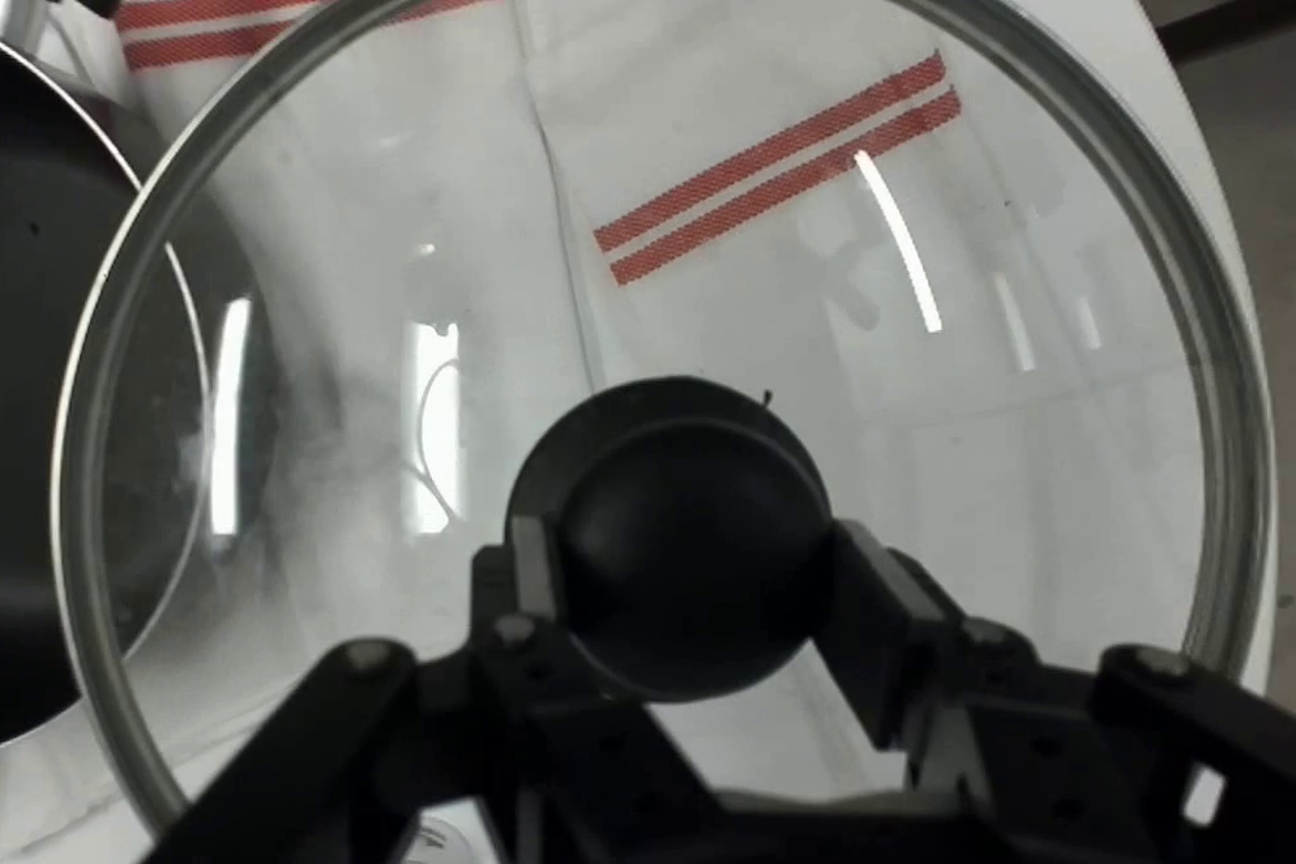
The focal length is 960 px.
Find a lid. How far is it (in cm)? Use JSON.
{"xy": [821, 204], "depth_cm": 37.3}
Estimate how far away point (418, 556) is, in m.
0.40
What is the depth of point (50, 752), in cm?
41.9
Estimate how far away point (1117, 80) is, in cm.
36.2
